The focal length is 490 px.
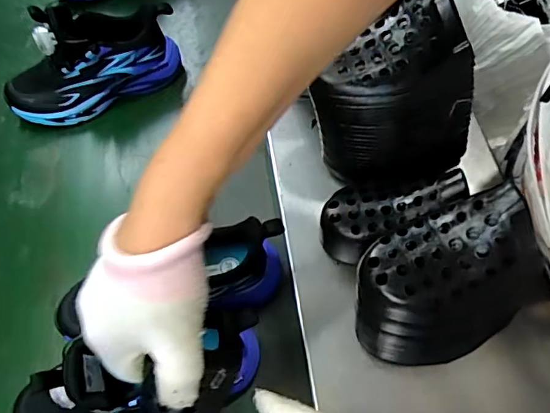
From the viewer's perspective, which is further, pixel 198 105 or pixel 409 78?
pixel 409 78

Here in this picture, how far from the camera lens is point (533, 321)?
46.6cm

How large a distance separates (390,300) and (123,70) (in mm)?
427

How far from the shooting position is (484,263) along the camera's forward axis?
34.6 centimetres

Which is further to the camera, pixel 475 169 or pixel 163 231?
pixel 475 169

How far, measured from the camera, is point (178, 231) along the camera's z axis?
258mm

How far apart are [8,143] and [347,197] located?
44.4 cm

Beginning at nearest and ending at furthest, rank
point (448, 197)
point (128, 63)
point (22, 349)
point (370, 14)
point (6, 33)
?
point (370, 14)
point (448, 197)
point (22, 349)
point (128, 63)
point (6, 33)

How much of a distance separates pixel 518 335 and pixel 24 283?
0.502 m

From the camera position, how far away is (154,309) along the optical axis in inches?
10.36

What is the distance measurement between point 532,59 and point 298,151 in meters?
0.508

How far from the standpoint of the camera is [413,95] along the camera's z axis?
0.421 m

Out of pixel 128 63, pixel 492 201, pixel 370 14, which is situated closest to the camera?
pixel 370 14

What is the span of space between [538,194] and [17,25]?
734 mm

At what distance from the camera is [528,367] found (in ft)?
1.574

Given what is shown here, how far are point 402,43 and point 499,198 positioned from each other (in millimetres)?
158

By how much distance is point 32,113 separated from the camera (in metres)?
0.601

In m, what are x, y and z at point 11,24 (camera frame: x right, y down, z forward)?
(-0.396, -0.273, 0.738)

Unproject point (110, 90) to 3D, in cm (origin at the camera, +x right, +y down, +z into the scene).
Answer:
(-20.2, -14.2, 60.2)

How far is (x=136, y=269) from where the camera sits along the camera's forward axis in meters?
0.254

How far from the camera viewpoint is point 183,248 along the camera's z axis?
260mm

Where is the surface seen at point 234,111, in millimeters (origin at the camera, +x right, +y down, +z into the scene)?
(-21, -50, 254)
